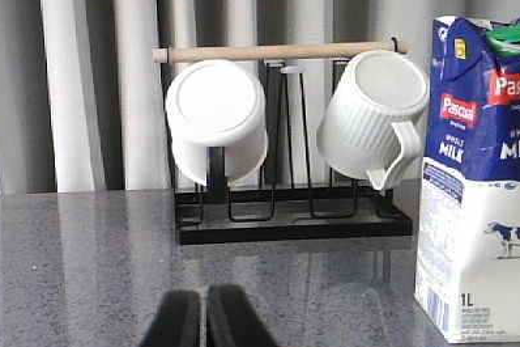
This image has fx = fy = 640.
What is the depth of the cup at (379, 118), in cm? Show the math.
True size ~ 11.7 cm
Opposite edges: (353, 177), (407, 58)
Apparent size = sqrt((407 - 353)**2 + (177 - 58)**2) = 131 px
Depth = focal length * true size / apparent size = 640 * 11.7 / 131 = 57.2 cm
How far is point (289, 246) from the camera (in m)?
0.580
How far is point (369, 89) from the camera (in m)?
0.543
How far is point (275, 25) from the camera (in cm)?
75.3
